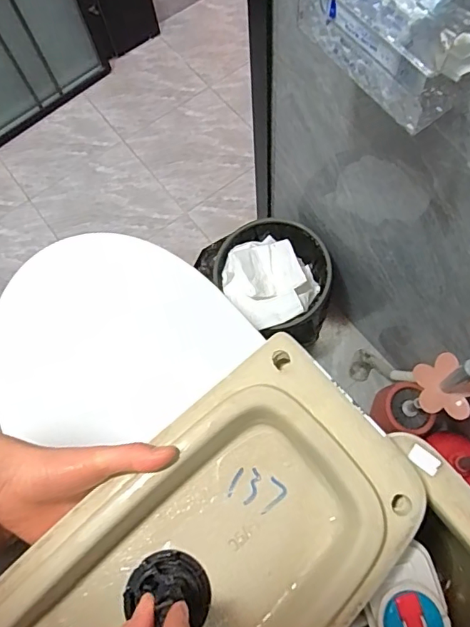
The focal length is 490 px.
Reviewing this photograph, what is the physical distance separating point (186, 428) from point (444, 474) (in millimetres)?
203

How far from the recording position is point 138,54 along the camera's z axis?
5.073 ft

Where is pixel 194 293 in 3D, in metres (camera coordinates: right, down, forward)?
(-0.067, -0.035, 0.837)

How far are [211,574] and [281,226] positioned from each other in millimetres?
766

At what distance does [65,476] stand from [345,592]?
8.03 inches

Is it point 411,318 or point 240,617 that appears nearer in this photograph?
point 240,617

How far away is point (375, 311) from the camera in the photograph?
115.7 cm

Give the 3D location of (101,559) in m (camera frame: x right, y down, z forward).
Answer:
(-0.096, 0.176, 0.371)

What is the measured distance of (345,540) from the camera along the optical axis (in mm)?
349

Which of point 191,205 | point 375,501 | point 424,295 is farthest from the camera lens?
point 191,205

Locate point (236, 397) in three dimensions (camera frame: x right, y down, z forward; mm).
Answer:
(2, 62, 370)

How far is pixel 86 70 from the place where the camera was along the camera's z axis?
150.9cm

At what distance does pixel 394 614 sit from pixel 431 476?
10.1cm

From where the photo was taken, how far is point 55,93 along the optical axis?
1.495 m

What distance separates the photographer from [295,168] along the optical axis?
0.905 m

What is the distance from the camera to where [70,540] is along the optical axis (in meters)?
0.351

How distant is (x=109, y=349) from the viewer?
84.9 cm

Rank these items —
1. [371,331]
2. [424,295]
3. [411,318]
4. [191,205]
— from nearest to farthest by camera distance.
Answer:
[424,295]
[411,318]
[371,331]
[191,205]

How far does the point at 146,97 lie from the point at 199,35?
1.008 feet

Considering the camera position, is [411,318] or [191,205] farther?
[191,205]

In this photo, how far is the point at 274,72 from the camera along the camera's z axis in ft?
2.480

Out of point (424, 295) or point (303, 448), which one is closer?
point (303, 448)

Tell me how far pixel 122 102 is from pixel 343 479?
1425 millimetres
